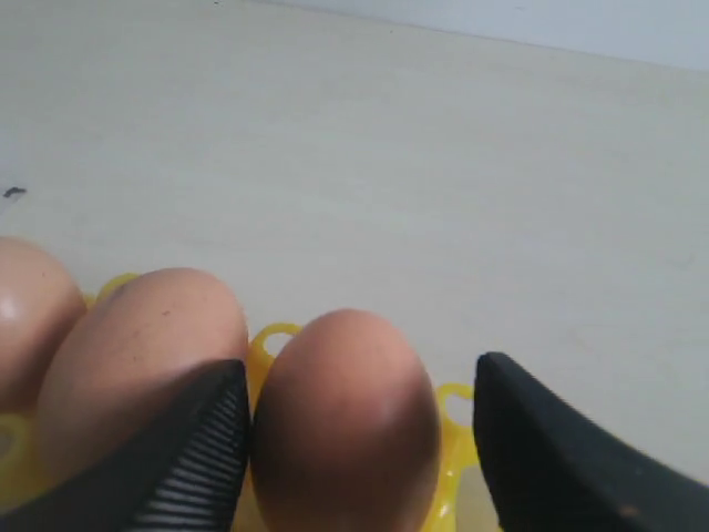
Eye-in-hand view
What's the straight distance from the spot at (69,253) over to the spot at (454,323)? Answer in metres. 0.152 metres.
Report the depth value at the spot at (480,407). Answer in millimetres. 99 millimetres.
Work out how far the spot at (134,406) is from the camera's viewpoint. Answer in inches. 4.4 inches.
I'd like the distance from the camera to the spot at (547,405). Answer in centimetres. 8.9 centimetres.
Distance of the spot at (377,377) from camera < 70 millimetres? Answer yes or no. No.
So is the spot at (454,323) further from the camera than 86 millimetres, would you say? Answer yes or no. Yes.
